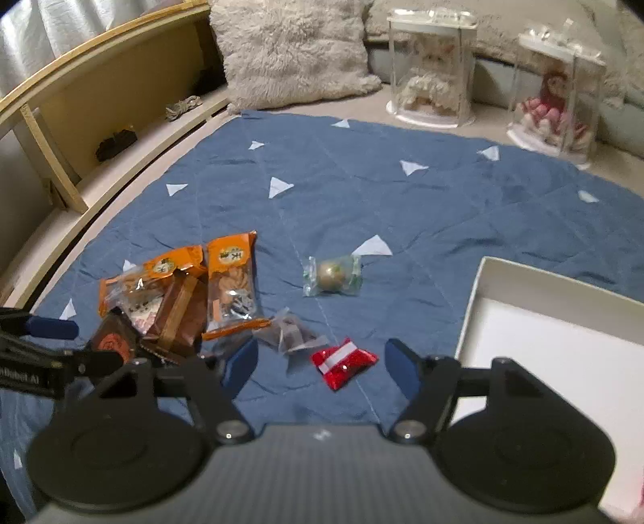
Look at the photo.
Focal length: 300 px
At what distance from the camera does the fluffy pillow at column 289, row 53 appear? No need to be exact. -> 0.50 meters
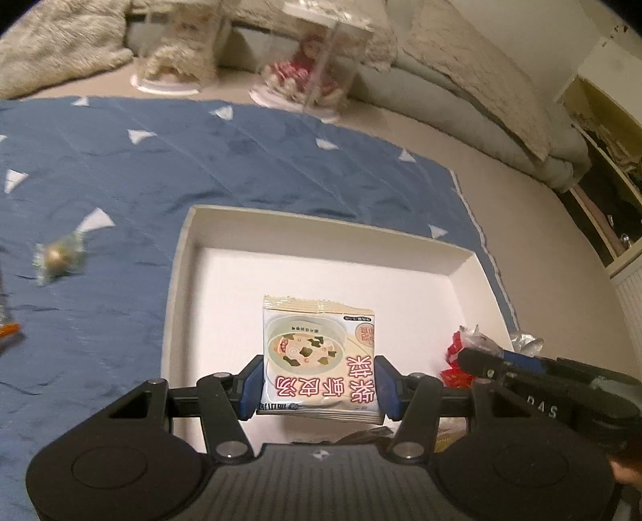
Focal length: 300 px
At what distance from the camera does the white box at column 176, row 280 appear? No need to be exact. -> 0.19 meters
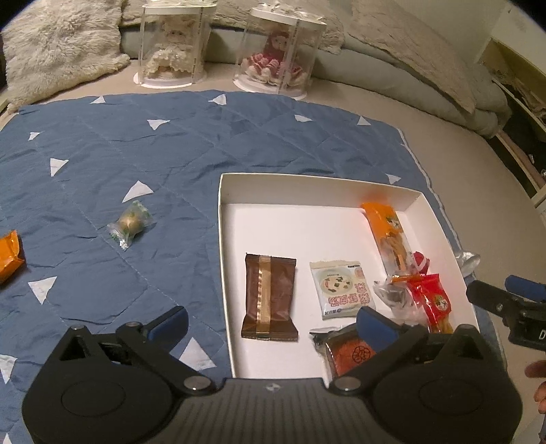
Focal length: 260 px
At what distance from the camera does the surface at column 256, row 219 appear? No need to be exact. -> 0.32 meters
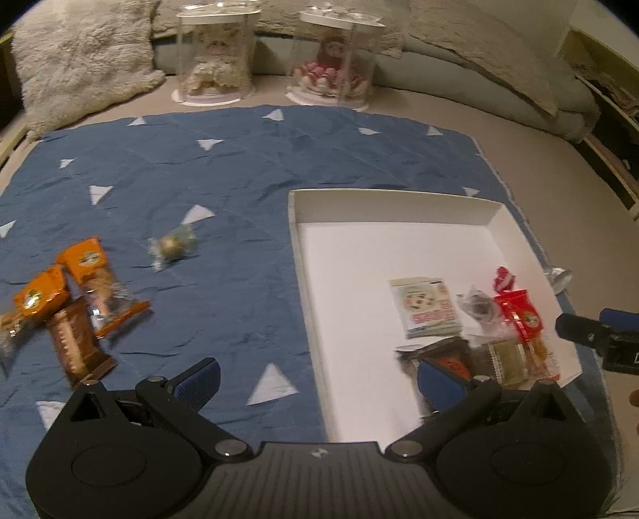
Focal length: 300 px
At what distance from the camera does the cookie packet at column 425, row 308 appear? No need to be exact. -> 0.30 meters
